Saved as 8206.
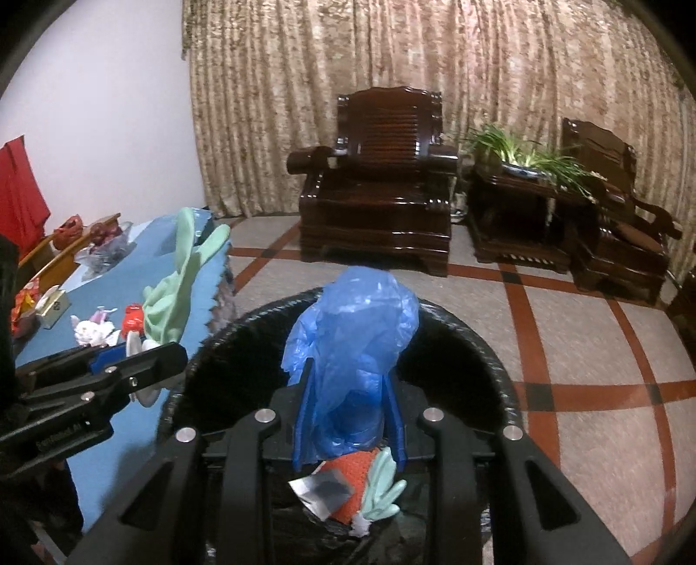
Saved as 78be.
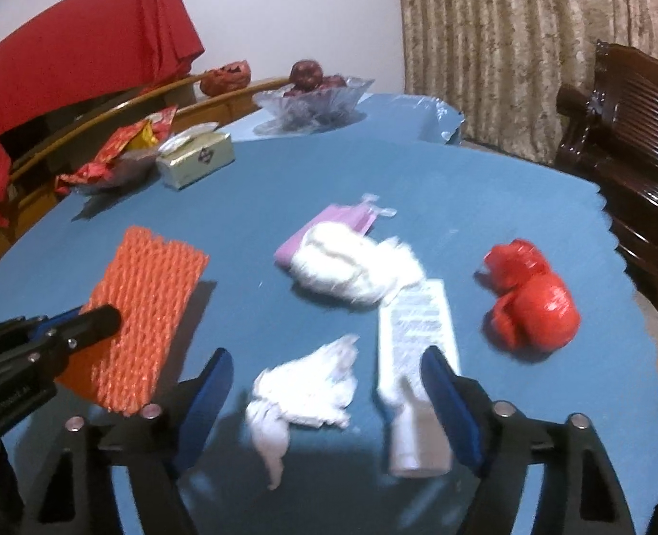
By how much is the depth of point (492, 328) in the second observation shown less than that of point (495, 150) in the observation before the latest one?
103.1 centimetres
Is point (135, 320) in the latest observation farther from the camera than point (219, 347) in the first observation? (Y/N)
N
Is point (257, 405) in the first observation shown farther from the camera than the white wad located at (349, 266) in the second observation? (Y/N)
Y
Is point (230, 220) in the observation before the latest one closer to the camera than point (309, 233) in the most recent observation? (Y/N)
N
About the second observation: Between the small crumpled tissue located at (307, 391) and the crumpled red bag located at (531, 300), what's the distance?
13.2 centimetres
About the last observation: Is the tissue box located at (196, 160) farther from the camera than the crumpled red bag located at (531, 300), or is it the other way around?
The tissue box
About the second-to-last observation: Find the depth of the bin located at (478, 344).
24.6 centimetres
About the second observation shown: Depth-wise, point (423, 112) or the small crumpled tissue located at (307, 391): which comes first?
The small crumpled tissue located at (307, 391)
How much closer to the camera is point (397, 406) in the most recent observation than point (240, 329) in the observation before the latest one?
17.5 centimetres
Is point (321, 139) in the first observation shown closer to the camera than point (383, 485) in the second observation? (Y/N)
N
